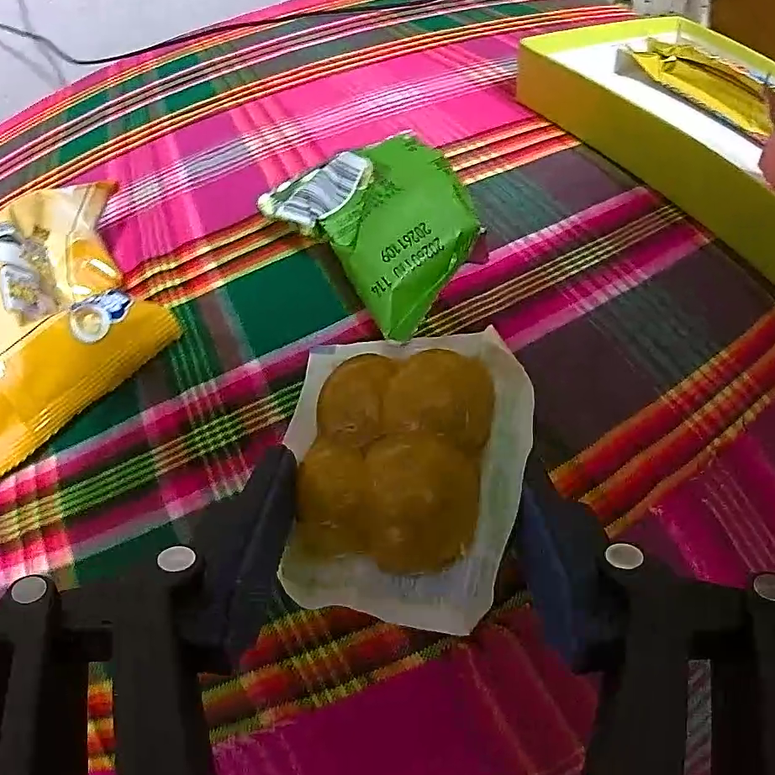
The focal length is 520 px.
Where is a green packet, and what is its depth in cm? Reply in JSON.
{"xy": [398, 219], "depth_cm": 14.4}
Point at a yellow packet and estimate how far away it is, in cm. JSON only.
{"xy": [679, 68], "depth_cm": 23.1}
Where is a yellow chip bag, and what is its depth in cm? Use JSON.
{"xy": [25, 326], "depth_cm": 12.1}
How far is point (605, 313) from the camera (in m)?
0.155
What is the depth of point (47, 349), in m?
0.125
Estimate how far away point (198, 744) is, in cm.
4.3
